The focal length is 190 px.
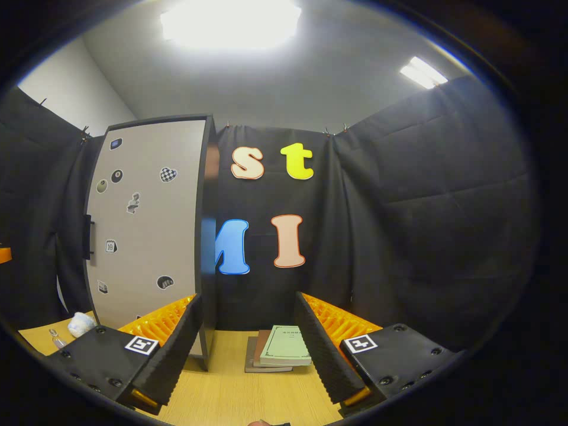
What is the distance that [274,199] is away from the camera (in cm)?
101.9

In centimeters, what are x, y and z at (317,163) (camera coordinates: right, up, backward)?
(21.1, 33.6, -110.1)

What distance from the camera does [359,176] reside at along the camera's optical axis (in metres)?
0.971

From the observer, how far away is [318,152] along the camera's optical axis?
1.126m

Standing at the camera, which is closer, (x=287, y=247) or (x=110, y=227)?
(x=110, y=227)

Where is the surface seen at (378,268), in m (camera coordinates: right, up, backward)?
(0.453, -0.281, -0.773)

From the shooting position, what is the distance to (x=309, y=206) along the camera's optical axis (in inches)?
40.85

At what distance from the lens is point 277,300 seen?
0.904 m

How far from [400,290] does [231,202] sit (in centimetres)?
94.4

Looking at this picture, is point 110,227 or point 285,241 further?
point 285,241

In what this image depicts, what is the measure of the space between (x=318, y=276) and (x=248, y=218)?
51.4 centimetres

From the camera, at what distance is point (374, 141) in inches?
36.63

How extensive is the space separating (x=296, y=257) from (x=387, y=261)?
47.4 centimetres

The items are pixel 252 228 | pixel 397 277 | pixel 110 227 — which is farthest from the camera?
pixel 252 228

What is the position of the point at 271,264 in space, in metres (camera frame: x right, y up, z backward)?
(-0.060, -0.303, -0.953)

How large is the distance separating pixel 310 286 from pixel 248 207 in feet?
1.941

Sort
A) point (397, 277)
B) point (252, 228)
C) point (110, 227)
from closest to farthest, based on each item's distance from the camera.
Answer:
point (110, 227)
point (397, 277)
point (252, 228)

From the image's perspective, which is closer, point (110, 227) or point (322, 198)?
point (110, 227)

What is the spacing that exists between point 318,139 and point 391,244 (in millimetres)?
835

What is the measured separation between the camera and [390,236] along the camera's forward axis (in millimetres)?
758

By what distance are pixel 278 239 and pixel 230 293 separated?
0.405m

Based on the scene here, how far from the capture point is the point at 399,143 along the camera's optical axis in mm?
773

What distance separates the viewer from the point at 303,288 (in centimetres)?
95.1
